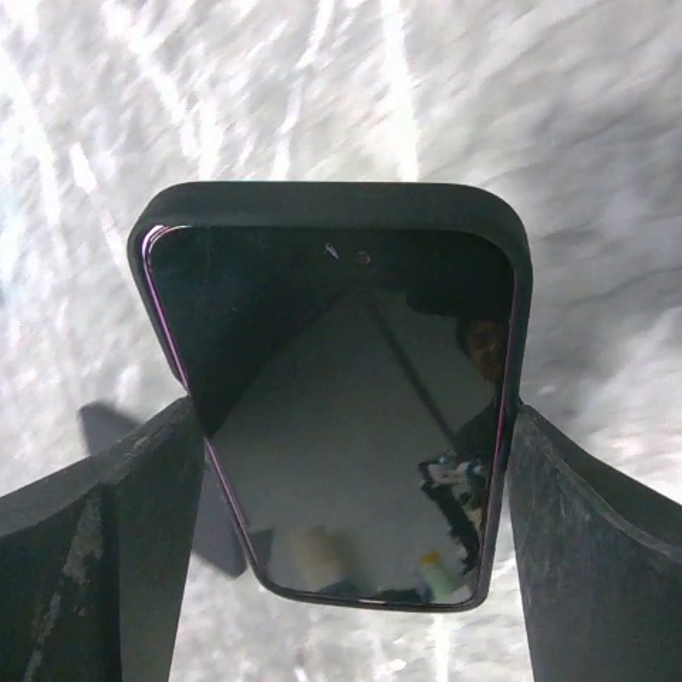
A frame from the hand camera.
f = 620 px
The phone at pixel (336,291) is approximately 7.3 cm in width.
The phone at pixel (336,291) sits 11.7 cm from the camera.
